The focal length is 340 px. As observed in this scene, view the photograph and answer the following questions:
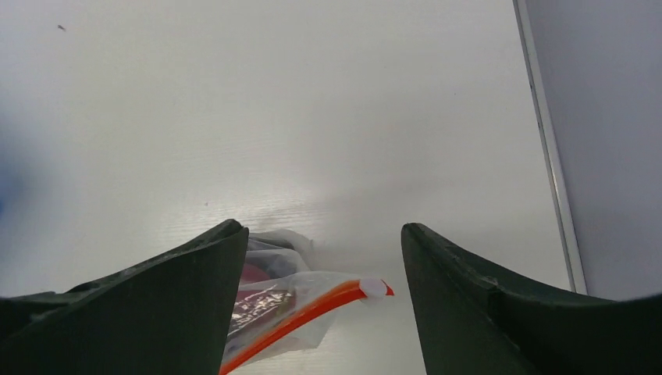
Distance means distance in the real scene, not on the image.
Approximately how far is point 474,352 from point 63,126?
50.1 cm

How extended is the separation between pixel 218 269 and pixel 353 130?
1.007 feet

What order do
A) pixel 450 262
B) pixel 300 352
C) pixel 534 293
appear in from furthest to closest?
pixel 300 352 > pixel 450 262 > pixel 534 293

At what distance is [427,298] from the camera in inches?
4.42

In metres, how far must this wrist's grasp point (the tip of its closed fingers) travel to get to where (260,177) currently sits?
0.258

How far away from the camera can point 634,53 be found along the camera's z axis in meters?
0.312

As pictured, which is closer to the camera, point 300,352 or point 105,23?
point 300,352

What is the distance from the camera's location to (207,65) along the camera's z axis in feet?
1.361

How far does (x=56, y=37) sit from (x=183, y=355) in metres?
0.514

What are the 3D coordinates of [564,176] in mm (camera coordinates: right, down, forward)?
(280, -12, 394)

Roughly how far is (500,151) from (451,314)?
352mm

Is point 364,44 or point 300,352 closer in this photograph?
point 300,352

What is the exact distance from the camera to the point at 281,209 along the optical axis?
38.8 centimetres

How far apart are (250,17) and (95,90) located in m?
0.213

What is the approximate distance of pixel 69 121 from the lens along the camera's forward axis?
16.10 inches

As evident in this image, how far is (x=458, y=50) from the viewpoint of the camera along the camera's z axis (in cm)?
40.9

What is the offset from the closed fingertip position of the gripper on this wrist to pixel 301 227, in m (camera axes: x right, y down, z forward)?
(-0.028, 0.029, 0.235)

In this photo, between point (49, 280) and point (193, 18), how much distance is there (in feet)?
1.173

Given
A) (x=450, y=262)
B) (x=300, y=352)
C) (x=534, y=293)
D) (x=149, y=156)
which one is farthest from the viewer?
(x=149, y=156)

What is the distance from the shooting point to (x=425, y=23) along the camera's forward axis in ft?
1.361

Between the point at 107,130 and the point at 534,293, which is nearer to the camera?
the point at 534,293

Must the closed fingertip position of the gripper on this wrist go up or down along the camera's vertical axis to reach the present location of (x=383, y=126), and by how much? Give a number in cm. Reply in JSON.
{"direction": "up", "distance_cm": 8.9}

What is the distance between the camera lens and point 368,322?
1.211 ft

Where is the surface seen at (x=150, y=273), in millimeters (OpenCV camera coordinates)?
(-46, 23, 86)

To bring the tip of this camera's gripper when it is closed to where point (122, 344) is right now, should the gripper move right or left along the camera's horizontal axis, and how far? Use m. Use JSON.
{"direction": "left", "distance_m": 0.036}

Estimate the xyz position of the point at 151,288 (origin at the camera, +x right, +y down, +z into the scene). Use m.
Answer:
(-0.040, 0.023, 0.076)

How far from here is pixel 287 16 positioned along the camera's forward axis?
0.421m
